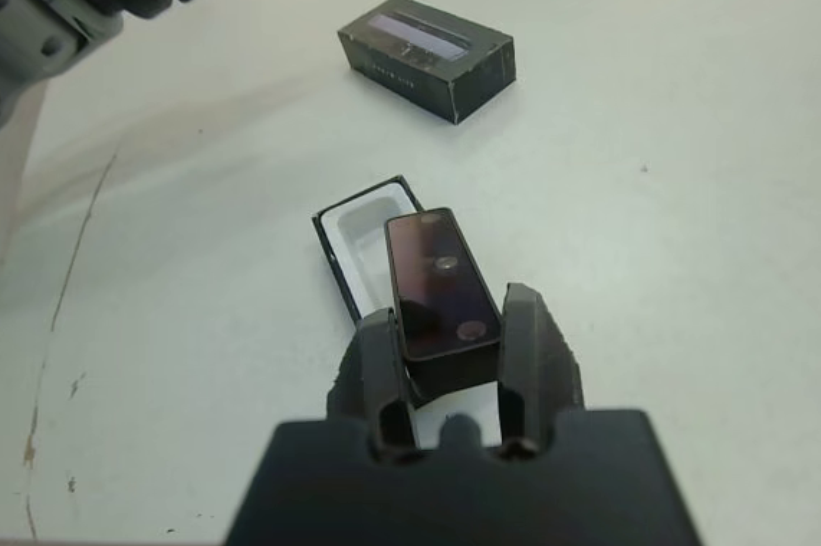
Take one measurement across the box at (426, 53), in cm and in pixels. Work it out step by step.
Physical size ≈ 5.9 cm
Edge pixels: (405, 97), (447, 13)
Size in pixels = sqrt((447 - 405)^2 + (97 - 13)^2) = 94 px
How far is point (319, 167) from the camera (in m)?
0.251
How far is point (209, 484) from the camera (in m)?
0.166
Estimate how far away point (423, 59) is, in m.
0.247
